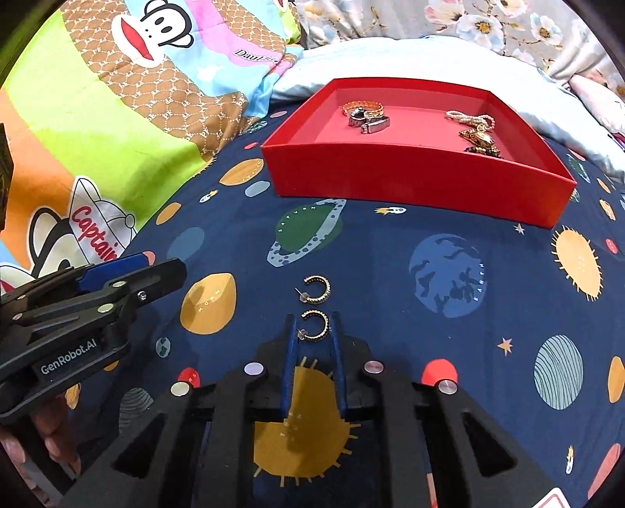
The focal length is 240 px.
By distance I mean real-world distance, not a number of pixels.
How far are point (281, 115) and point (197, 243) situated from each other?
28.3 cm

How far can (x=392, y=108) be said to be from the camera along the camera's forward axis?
0.280 metres

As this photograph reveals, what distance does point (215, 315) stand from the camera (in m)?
0.142

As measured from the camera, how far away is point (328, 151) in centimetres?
14.6

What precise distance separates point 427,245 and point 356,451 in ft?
0.404

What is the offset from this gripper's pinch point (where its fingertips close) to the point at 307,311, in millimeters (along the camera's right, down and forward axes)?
(-4, -10, 3)

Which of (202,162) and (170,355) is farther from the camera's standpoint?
(202,162)

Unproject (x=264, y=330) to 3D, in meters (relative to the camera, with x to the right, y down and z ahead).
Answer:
(-0.028, 0.038, 0.131)

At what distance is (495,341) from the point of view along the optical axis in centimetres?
9.8

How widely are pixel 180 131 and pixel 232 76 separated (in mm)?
177

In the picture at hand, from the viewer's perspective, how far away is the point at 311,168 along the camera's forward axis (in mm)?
162

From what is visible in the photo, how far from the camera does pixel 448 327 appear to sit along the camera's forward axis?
11.0 cm

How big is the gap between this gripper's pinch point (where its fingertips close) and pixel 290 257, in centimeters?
5.1

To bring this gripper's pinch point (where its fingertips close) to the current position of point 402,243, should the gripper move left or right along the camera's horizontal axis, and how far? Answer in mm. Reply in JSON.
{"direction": "right", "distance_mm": 54}

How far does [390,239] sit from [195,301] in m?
0.136

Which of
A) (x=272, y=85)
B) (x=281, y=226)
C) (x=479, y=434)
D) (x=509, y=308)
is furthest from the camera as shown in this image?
(x=272, y=85)

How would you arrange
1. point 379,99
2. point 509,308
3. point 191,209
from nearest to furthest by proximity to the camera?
point 509,308
point 191,209
point 379,99

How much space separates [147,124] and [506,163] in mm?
398

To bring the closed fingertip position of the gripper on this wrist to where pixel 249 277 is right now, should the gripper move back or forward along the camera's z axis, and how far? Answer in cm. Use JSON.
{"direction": "forward", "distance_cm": 2.5}

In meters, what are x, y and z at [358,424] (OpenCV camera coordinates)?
(0.021, 0.075, 0.093)

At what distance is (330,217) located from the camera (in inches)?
6.64

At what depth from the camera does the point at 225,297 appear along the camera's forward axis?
14.8 centimetres

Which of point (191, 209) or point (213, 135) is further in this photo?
point (213, 135)

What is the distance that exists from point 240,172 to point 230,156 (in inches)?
2.63

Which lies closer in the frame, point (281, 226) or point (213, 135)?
point (281, 226)

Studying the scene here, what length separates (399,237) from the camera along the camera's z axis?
148mm

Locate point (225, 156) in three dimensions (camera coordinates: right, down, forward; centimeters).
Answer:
(-11.7, -14.2, 28.6)
